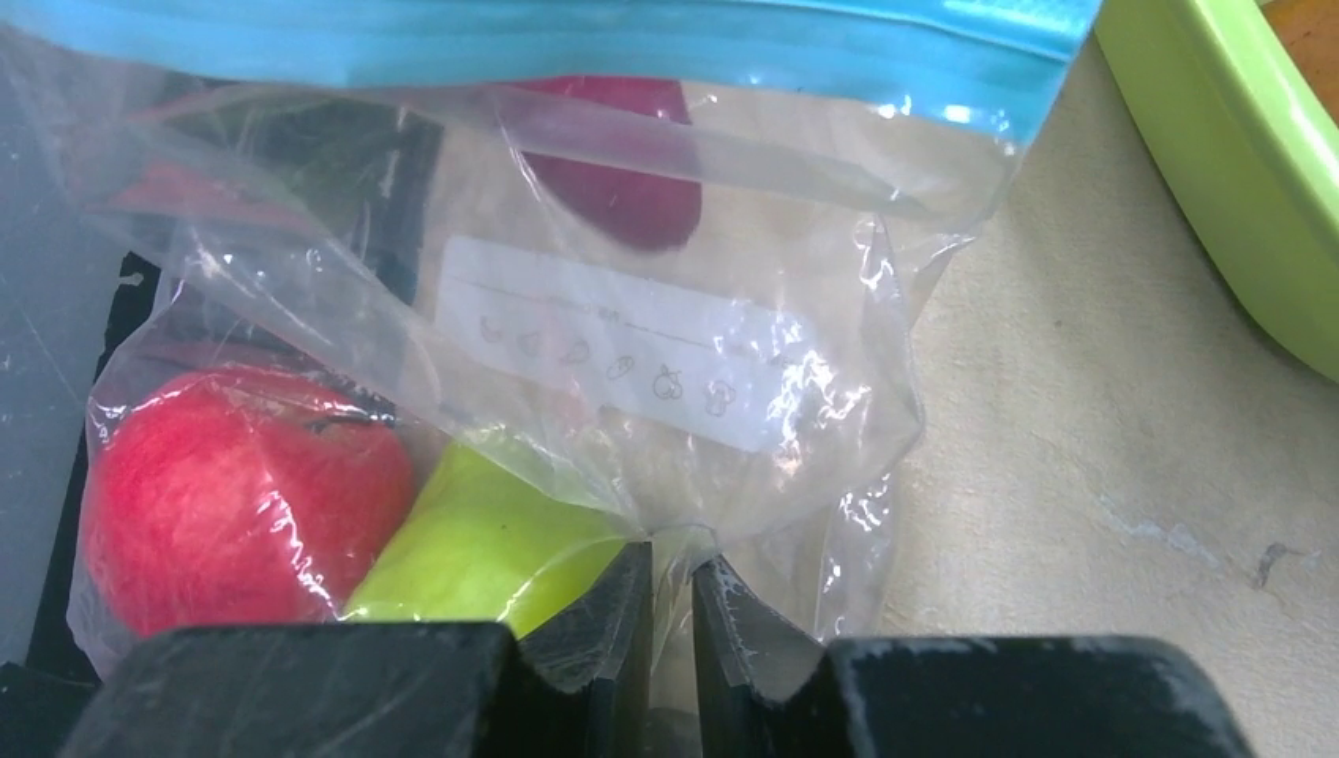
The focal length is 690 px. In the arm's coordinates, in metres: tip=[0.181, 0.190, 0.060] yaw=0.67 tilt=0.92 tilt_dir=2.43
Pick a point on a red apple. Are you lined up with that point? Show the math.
Red apple: at (248, 501)
Spot straight below the gripper: (712, 542)
Offset right in the image ~ -0.105 m
Offset up in the image ~ 0.012 m
Image right, in the arm's axes = (cos(yaw), sin(yaw)) = (cos(0.67), sin(0.67)) = (0.784, 0.621)
Image up, in the arm's axes = (-sin(yaw), cos(yaw)) = (-0.621, 0.784)
Move = offset right * image right + offset up * image up = -0.105 * (0.784, 0.621) + 0.012 * (-0.621, 0.784) = (-0.090, -0.056) m
Goal = tip + move = (0.181, 0.190) + (-0.090, -0.056) = (0.091, 0.134) m
Distance to move = sqrt((-0.090)**2 + (-0.056)**2) = 0.106 m
Lined up (within 0.02 m)? 0.106 >= 0.02, so no
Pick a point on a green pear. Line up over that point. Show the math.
Green pear: at (495, 553)
Spot straight below the gripper: (712, 542)
Offset right in the image ~ -0.042 m
Offset up in the image ~ 0.000 m
Image right, in the arm's axes = (cos(yaw), sin(yaw)) = (cos(0.67), sin(0.67)) = (0.784, 0.621)
Image up, in the arm's axes = (-sin(yaw), cos(yaw)) = (-0.621, 0.784)
Move = offset right * image right + offset up * image up = -0.042 * (0.784, 0.621) + 0.000 * (-0.621, 0.784) = (-0.033, -0.026) m
Goal = tip + move = (0.181, 0.190) + (-0.033, -0.026) = (0.148, 0.164) m
Distance to move = sqrt((-0.033)**2 + (-0.026)**2) = 0.042 m
Lined up before moving (within 0.02 m)? 0.042 >= 0.02, so no
